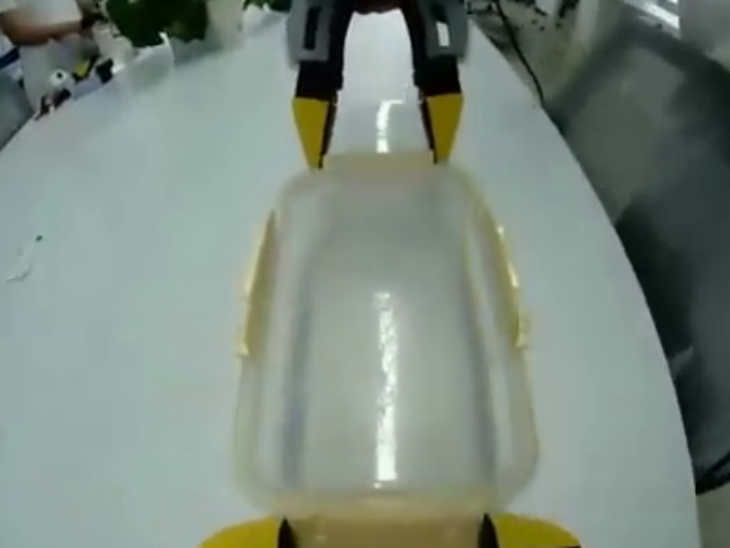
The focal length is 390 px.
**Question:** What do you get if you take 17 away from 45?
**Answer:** Taking 17 away from 45 leaves 28.

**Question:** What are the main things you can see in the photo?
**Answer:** A container, a table, gripper fingers, green leaves and part of a person

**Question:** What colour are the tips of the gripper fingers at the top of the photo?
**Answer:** Yellow

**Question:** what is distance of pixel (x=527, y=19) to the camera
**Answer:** 352.1 cm

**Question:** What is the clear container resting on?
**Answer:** The clear container is resting on the table.

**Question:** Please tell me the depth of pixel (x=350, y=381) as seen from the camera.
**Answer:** 19.1 cm

